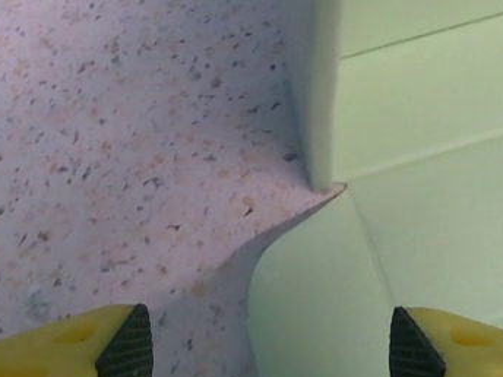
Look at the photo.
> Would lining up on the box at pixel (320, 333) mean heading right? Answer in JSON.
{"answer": true}
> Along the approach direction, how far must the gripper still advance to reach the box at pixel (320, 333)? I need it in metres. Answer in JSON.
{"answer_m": 0.038}
